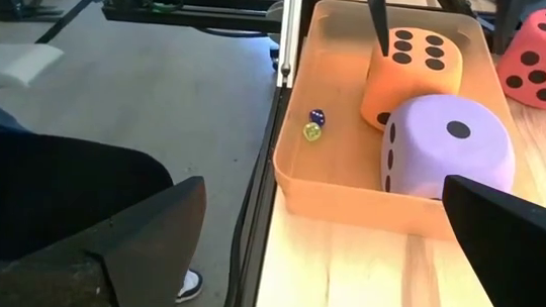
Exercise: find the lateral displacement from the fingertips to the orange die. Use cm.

8.6 cm right

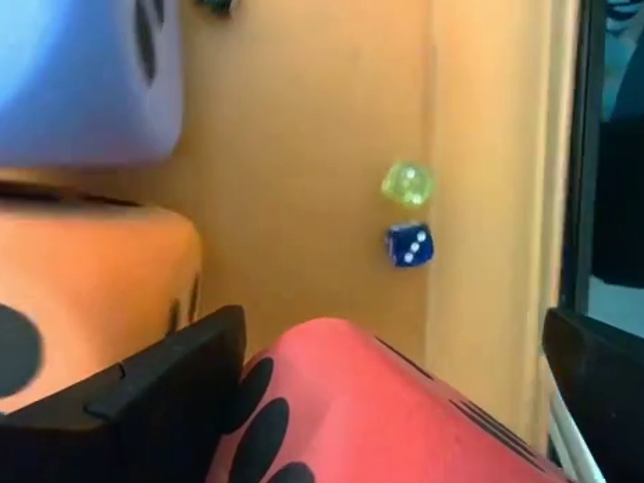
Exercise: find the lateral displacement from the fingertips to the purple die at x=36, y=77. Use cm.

6.1 cm left

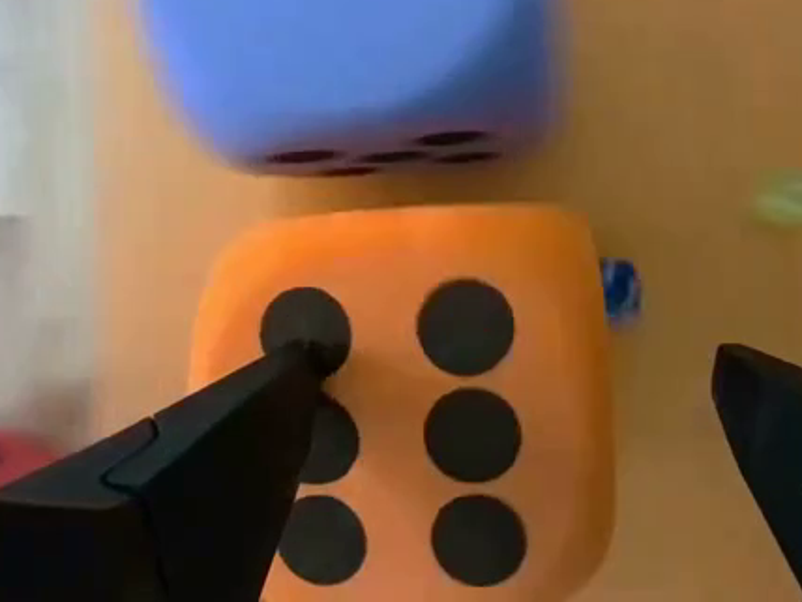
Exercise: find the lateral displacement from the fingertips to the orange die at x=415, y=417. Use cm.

1.7 cm left

